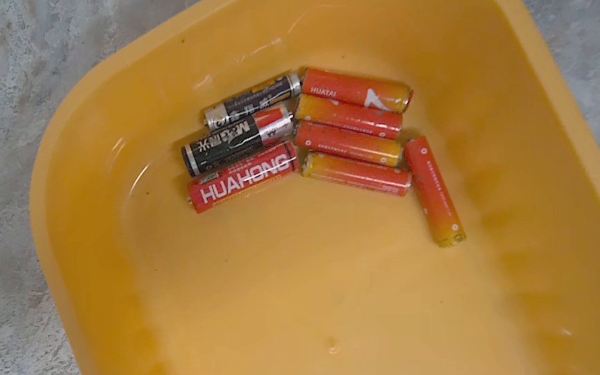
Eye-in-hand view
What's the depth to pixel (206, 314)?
The z-distance from the camera to pixel (206, 314) is 19.7 cm.
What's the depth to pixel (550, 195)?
The z-distance from the camera to pixel (550, 195) is 17.8 cm.
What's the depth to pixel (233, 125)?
The z-distance from the camera to pixel (233, 125) is 20.0 cm.
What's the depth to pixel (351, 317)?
The z-distance from the camera to pixel (351, 317) is 20.3 cm.
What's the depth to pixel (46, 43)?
The z-distance from the camera to pixel (46, 43) is 20.8 cm.
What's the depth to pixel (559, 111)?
The z-distance from the camera to pixel (559, 111) is 16.2 cm.
